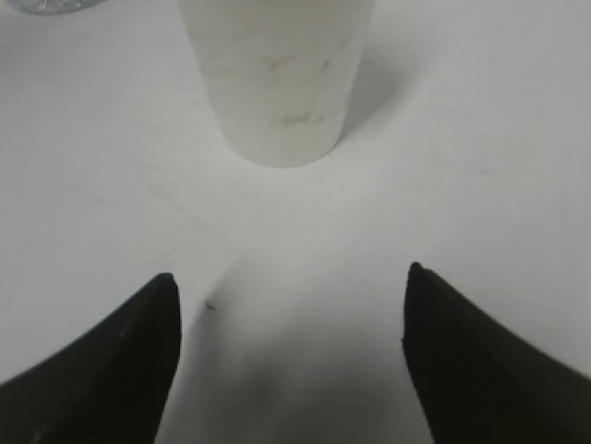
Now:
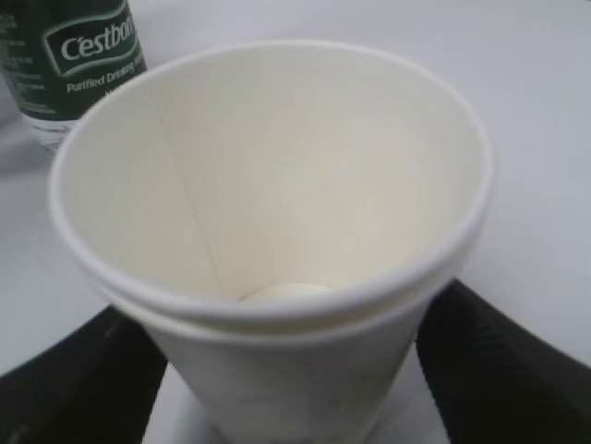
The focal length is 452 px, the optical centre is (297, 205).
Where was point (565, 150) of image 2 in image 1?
out of view
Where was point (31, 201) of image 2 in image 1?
[10, 47]
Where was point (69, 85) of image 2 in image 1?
out of view
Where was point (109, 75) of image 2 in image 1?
out of view
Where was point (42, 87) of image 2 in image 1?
out of view
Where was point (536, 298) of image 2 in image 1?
[427, 80]
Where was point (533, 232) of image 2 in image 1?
[425, 42]
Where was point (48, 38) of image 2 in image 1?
out of view
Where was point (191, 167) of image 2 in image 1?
out of view
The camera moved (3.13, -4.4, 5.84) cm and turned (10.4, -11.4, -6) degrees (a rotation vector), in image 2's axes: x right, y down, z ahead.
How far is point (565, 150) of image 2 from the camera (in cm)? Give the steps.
Same point in image 1: out of view, so can't triangulate
Depth by eye ≈ 21.6 cm
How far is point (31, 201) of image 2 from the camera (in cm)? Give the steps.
Same point in image 1: (10, 47)
Lens distortion: small
With the camera's turn undone = (10, 47) rotated by (-10.4, 11.4, 6) degrees = (144, 124)
Parallax in x = 144 - 31 = 113 px
Pixels from centre = 144 - 297 = -153 px
Depth = (focal length × move right - pixels from centre × move ahead) / parallax = (452 × 3.13 - (-153) × 5.84) / 113 = (1414.76 - (-893.52)) / 113 = 2308.28 / 113 = 20.4 cm
